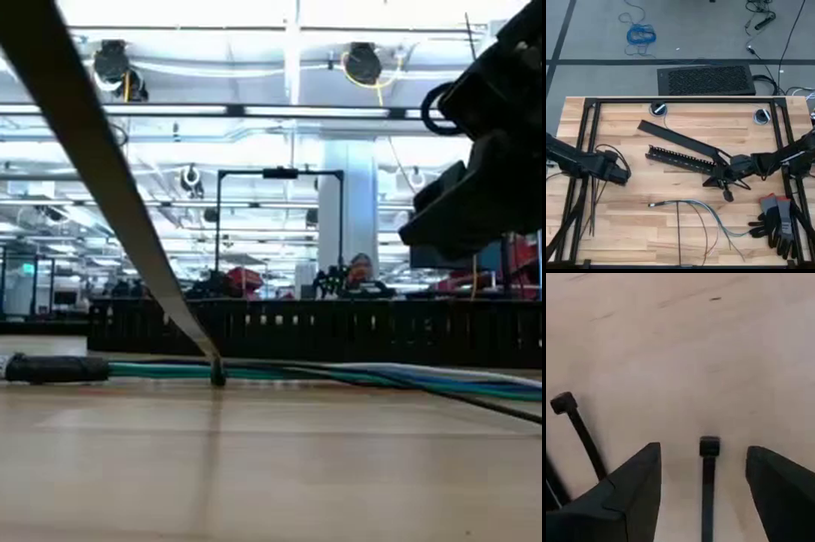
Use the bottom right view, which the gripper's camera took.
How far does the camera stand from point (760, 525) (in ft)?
0.340

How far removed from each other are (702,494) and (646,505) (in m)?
0.035

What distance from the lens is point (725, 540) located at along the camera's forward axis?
0.107m

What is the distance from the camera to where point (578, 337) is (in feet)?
0.350

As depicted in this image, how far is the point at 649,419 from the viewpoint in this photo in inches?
4.17

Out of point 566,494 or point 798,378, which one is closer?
point 798,378

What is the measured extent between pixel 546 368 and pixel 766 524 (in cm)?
9.9

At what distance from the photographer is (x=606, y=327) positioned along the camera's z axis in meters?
0.104

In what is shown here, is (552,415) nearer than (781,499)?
No

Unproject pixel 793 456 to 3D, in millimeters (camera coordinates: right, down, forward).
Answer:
(39, 17, 98)

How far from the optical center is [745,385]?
97 millimetres

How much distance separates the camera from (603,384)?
4.23 inches

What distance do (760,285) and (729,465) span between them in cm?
6.3

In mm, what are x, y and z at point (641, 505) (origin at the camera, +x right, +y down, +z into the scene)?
(-10, 25, 70)

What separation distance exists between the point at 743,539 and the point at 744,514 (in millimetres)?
10

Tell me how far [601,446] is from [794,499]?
0.240 feet

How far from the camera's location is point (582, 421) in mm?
110

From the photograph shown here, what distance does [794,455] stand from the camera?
0.098 meters

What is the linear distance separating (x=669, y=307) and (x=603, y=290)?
26mm

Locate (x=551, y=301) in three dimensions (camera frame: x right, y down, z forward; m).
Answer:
(-0.049, -0.041, 0.107)
